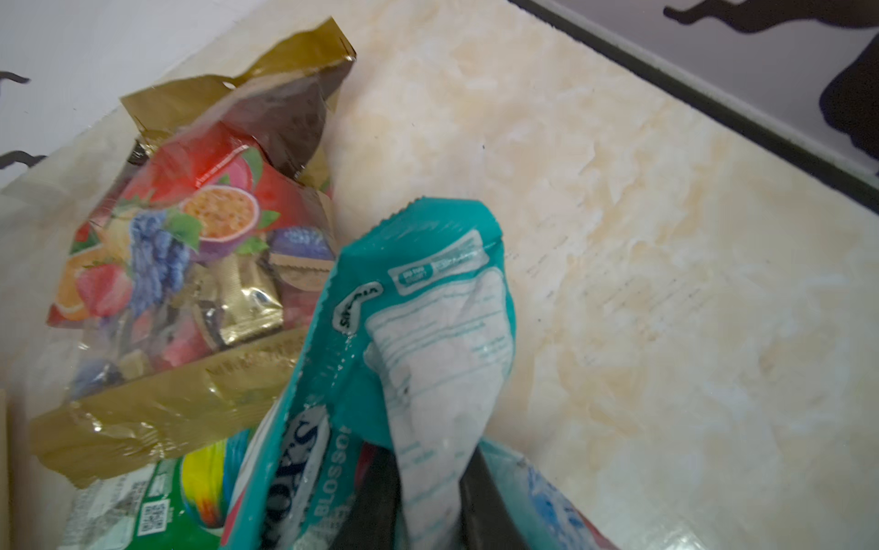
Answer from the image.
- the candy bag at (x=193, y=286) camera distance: 15 cm
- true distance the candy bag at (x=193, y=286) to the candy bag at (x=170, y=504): 10 cm
